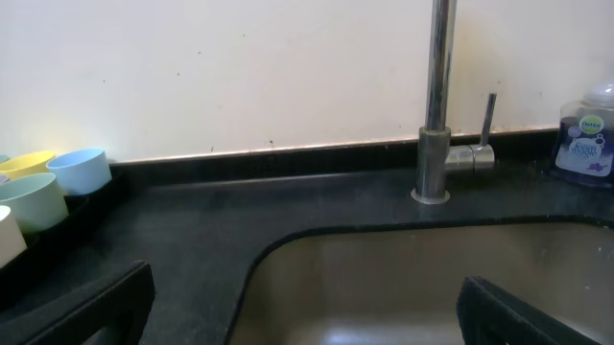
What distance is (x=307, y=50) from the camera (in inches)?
17.93

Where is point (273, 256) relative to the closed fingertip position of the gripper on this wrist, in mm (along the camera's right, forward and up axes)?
(-38, 277, -66)

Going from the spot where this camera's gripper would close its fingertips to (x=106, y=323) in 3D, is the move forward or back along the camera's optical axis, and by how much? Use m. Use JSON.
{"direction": "back", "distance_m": 0.024}

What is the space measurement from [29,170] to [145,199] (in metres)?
0.164

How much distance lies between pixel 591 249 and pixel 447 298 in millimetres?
177

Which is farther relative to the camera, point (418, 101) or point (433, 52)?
point (418, 101)

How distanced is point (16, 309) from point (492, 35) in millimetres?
662

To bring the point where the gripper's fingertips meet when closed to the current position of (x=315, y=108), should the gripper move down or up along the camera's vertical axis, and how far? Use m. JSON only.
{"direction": "up", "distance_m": 0.135}

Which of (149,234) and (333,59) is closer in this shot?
(149,234)

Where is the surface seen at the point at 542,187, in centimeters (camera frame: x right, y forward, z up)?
(32.3, 42.4, -1.6)

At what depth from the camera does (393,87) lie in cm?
47.0

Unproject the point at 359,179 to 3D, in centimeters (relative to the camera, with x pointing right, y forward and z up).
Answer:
(8.5, 49.5, -0.6)

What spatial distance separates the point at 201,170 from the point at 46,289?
0.255 meters

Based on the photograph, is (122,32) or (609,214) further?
(122,32)

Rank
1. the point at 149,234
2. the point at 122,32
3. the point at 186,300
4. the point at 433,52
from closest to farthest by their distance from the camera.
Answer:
the point at 186,300, the point at 433,52, the point at 149,234, the point at 122,32

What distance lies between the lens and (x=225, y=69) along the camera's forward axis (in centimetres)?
47.2

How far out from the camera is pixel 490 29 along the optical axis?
0.430 m

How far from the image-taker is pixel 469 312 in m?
0.092

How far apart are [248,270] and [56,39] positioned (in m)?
0.454

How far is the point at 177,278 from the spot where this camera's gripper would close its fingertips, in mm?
292

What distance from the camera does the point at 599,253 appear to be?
1.211 feet

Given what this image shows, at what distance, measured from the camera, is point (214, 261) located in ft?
1.186

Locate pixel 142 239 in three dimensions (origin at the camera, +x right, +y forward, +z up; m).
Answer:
(-0.217, 0.416, -0.085)

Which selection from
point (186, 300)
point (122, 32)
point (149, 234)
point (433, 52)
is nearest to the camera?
point (186, 300)

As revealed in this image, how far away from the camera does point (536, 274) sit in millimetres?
408

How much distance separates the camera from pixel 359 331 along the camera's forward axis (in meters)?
0.452

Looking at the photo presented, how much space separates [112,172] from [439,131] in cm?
52.0
